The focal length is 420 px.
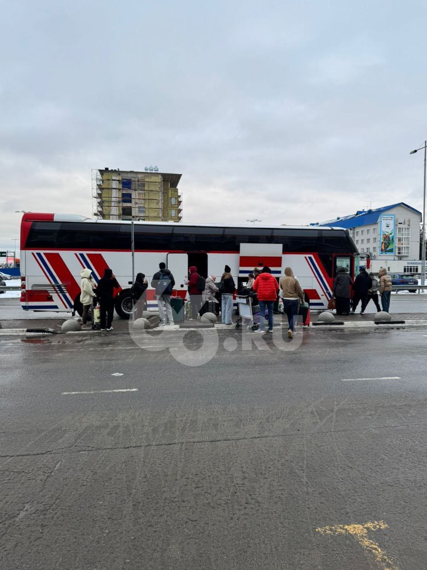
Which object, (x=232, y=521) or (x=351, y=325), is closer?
(x=232, y=521)

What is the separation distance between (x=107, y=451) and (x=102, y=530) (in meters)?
1.21

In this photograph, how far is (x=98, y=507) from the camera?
9.94ft

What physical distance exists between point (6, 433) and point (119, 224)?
12.0 metres

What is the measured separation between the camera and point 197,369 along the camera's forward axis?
7.51 m

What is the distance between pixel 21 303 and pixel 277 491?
1373 cm

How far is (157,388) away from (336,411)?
2.55 m

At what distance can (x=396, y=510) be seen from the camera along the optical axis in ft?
9.88

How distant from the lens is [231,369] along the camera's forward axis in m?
7.52

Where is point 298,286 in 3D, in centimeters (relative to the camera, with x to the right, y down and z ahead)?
(227, 3, 1131)

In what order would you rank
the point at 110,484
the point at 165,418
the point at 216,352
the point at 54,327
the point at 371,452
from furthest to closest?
the point at 54,327 > the point at 216,352 > the point at 165,418 > the point at 371,452 > the point at 110,484

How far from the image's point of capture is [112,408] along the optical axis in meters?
5.25

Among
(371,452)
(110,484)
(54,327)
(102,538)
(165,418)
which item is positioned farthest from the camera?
(54,327)

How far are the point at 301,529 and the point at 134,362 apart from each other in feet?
18.9

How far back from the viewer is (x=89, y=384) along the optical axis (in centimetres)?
644

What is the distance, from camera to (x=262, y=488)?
3295 mm

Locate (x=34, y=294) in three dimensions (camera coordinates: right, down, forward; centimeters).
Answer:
(-626, 35, 1475)

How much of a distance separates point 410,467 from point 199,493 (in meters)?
1.85

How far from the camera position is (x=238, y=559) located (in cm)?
249

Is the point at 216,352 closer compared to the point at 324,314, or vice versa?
the point at 216,352

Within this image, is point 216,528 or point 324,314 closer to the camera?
point 216,528

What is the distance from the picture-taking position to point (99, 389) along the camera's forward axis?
6165 mm

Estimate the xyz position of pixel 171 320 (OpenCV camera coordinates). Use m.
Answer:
(-1.43, 1.23, 14.47)
